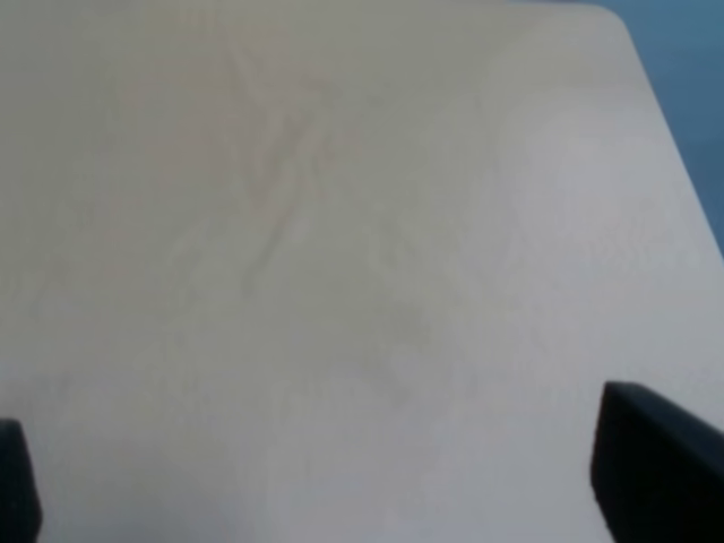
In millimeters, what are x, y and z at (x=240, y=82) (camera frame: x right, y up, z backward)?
(-97, 154, -528)

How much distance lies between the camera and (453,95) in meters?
0.529

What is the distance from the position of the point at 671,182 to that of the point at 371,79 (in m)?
0.231

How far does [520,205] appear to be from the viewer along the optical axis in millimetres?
472

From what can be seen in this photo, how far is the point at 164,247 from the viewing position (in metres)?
0.441

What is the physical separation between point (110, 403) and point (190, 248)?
110 millimetres

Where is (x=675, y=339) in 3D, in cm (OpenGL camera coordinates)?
(18.3, -3.2, -41.8)

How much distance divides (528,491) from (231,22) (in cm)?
42.7

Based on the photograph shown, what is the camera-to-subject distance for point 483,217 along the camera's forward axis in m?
0.465

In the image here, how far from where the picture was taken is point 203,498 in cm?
35.3

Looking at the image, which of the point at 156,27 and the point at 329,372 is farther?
the point at 156,27

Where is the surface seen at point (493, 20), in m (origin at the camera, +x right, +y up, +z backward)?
(0.104, 0.221, -0.582)

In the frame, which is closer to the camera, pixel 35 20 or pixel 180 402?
pixel 180 402

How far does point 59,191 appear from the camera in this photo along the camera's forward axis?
46.1cm

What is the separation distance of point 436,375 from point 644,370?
121 mm

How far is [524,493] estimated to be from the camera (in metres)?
0.361

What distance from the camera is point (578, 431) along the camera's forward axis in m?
0.382

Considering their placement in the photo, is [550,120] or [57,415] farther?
[550,120]

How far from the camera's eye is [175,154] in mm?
485

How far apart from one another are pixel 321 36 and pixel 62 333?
12.22 inches
